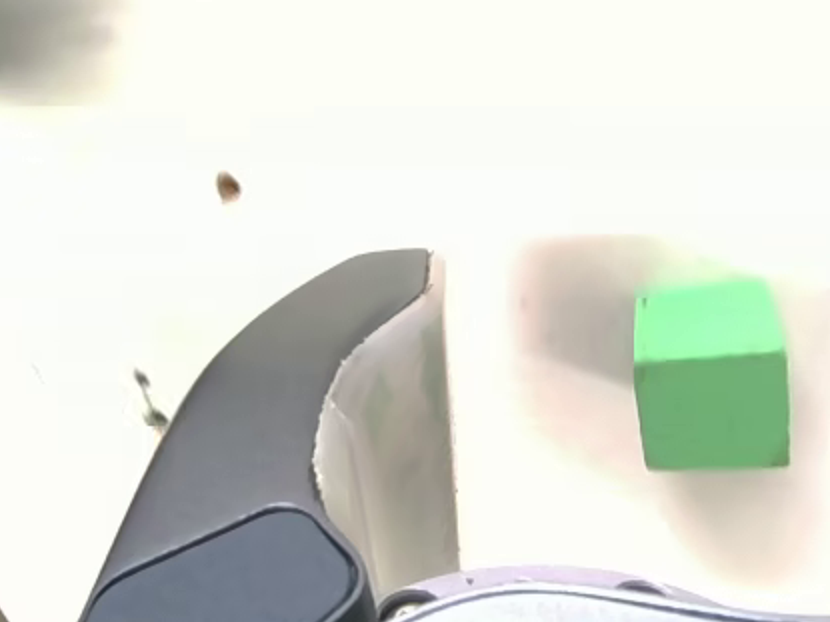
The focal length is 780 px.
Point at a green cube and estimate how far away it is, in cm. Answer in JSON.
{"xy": [711, 365], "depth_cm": 20.5}
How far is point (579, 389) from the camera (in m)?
0.270
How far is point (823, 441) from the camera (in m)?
0.259
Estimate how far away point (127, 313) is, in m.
0.299
